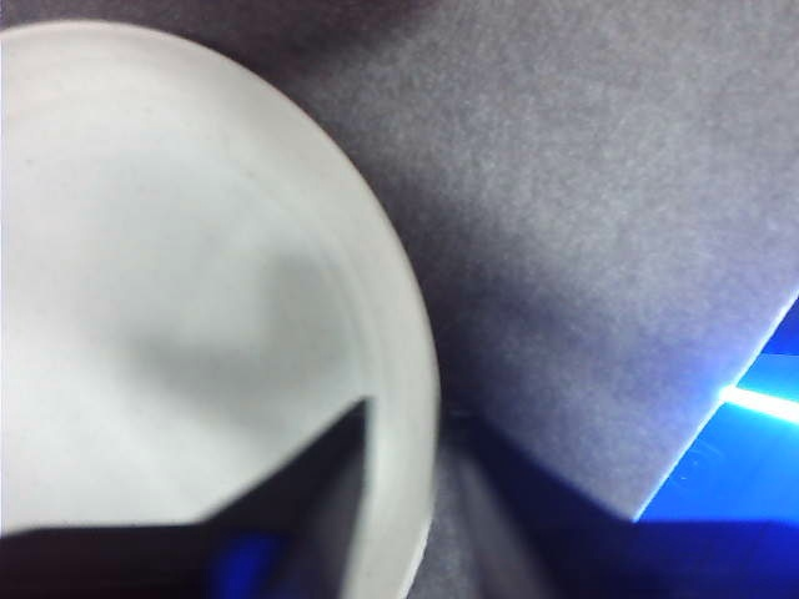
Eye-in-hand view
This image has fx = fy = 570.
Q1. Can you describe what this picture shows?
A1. A close view from a gripper camera shows dark, blurry gripper fingers at the bottom near the rim of a round white dish on a grey surface, with a bright blue area at the lower right.

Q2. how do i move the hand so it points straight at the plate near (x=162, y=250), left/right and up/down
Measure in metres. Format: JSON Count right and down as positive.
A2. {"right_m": -0.066, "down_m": -0.031}

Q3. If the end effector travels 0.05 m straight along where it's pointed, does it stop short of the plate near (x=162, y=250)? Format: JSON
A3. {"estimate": false}

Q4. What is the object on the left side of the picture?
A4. It is a round white dish, like a plate or shallow bowl.

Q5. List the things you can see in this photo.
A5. white round dish, grey surface, dark gripper fingers, bright blue area

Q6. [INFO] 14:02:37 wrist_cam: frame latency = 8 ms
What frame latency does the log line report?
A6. The log line reports a frame latency of 8 ms.

